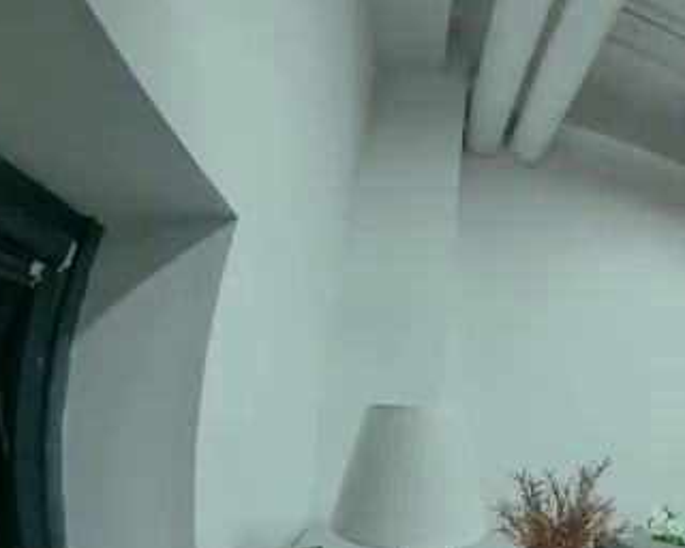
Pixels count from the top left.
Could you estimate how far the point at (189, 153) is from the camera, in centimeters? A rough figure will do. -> 39 centimeters
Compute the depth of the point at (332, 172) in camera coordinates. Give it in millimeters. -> 996 millimeters
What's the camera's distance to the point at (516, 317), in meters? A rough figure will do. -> 1.15 meters
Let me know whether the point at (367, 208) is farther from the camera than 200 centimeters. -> No
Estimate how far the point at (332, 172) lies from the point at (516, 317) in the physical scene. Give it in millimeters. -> 850 millimeters
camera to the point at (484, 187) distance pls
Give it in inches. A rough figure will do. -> 56 inches
